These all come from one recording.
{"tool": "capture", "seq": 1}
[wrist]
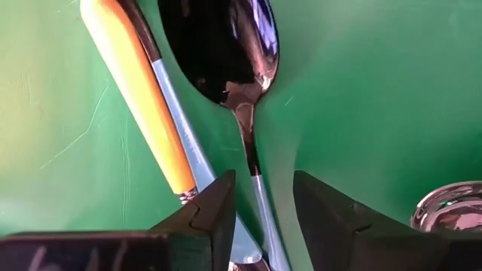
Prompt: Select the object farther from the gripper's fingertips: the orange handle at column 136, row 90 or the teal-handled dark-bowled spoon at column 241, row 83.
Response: The orange handle

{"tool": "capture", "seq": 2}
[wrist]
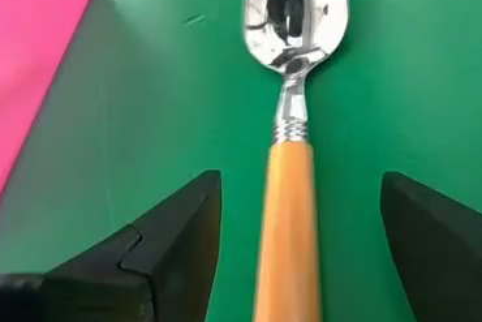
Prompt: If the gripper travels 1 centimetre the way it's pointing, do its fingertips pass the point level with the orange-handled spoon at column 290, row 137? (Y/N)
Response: N

